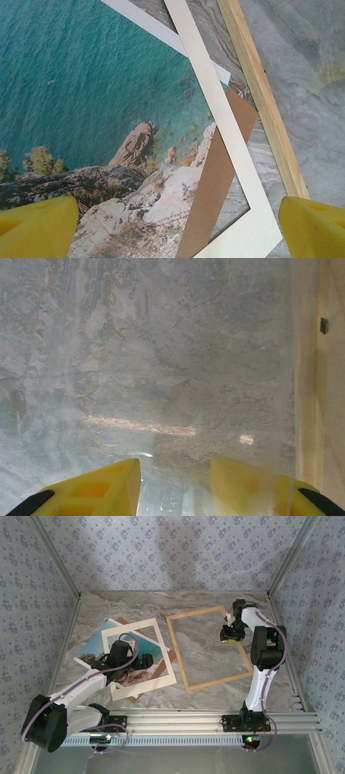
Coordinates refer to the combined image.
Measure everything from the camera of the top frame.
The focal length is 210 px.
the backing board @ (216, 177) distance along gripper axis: 3 inches
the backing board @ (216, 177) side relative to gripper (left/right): Right
